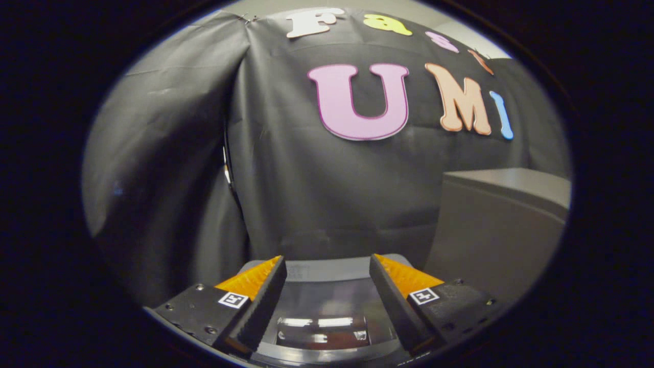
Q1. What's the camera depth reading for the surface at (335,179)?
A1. About 40.7 centimetres

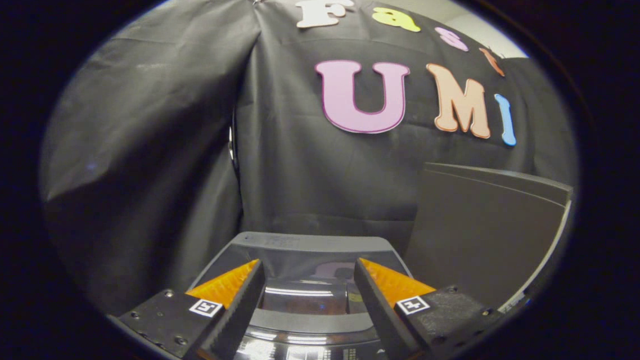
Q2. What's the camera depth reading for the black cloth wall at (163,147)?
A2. About 28.1 centimetres

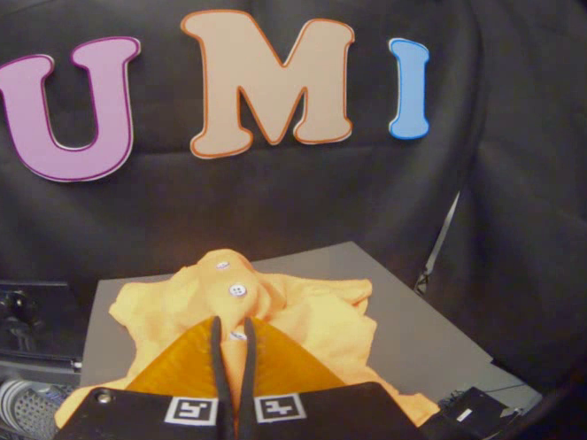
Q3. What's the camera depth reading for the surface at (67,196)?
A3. About 44.7 centimetres

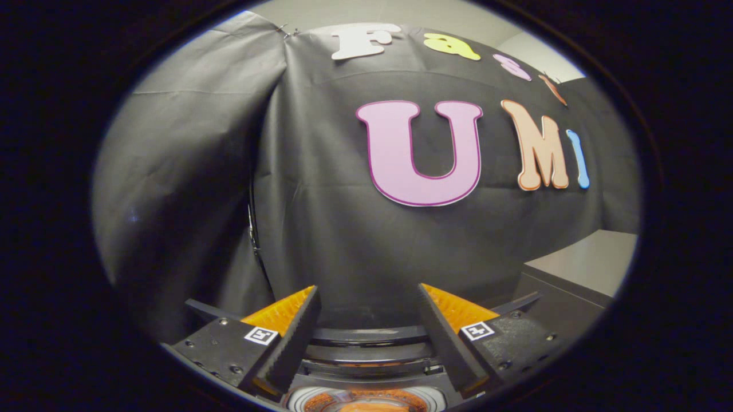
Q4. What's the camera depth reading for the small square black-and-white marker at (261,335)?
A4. About 5.7 centimetres

